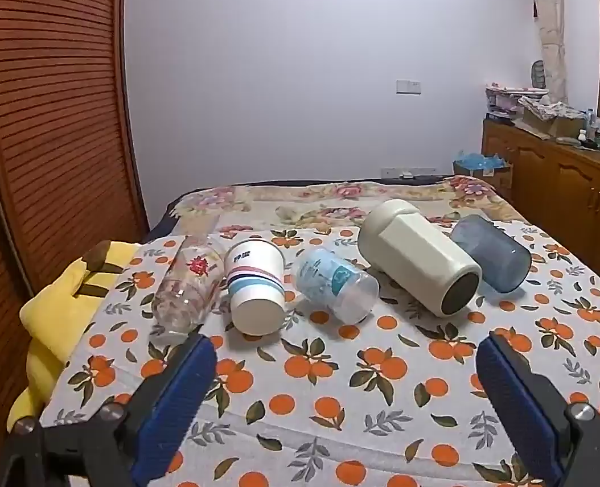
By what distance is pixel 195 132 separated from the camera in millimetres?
2141

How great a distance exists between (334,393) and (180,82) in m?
2.217

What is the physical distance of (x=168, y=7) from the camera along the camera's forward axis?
1.743 meters

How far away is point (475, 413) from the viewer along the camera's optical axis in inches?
9.08

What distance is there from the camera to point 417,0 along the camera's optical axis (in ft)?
5.821

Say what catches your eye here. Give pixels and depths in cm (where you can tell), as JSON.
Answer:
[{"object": "blue-grey cup", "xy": [493, 251], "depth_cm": 36.6}, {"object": "clear glass", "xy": [182, 288]}, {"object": "yellow plush", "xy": [65, 297], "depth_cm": 50.7}, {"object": "big cream cup", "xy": [422, 257], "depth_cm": 33.5}, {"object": "clear blue-print cup", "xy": [336, 284]}, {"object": "louvred wooden wardrobe", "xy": [37, 92]}]

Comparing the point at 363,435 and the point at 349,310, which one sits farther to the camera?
the point at 349,310

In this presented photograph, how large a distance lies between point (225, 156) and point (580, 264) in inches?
83.86

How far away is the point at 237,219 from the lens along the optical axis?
122.8 cm

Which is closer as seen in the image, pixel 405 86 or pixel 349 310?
pixel 349 310

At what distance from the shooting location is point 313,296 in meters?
0.351

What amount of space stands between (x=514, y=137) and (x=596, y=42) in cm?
87.5

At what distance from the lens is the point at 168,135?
2136mm

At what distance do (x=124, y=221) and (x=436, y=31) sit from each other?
2.130 m

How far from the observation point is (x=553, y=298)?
34.5cm

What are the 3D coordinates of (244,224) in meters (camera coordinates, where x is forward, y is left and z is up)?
(1.191, 0.191, 0.065)

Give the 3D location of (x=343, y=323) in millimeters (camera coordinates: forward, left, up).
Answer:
(348, -43, -81)

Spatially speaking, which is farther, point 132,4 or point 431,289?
point 132,4
